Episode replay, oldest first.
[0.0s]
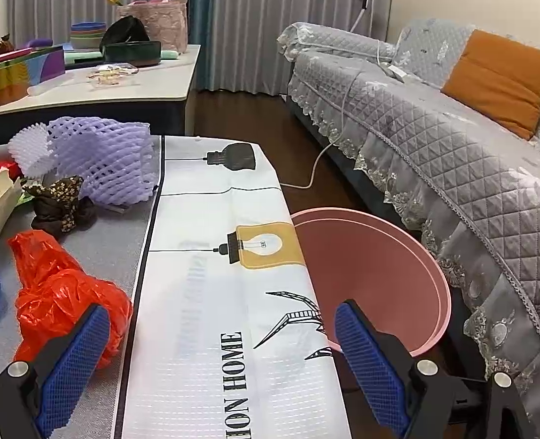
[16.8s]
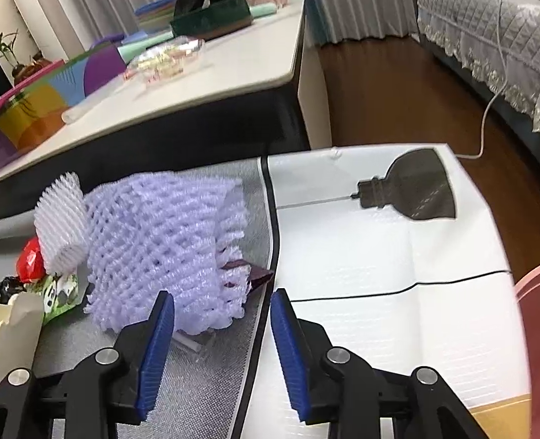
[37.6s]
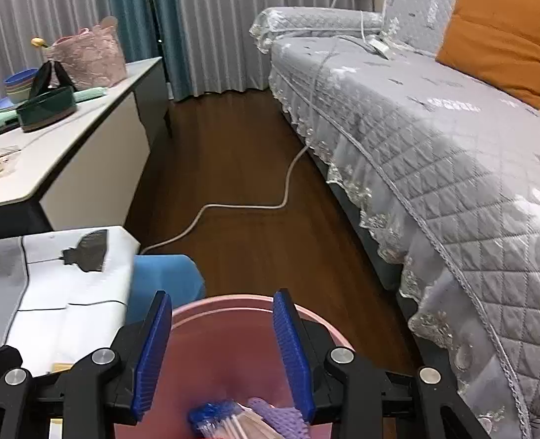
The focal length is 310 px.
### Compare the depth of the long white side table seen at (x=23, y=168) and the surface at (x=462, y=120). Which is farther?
the surface at (x=462, y=120)

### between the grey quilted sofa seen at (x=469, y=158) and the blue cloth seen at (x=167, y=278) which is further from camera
the blue cloth

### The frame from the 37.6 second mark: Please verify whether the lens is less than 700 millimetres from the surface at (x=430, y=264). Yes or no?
yes

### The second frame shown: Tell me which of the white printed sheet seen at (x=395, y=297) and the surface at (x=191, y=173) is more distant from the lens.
the surface at (x=191, y=173)

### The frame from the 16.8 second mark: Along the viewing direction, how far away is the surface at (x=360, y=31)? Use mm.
1648 millimetres

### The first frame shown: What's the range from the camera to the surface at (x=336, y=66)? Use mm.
1091 millimetres

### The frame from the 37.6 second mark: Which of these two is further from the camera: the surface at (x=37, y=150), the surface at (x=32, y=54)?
the surface at (x=32, y=54)

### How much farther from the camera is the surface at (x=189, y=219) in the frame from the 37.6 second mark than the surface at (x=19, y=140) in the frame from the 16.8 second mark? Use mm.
600 millimetres

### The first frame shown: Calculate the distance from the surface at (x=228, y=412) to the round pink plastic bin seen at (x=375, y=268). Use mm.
360 millimetres

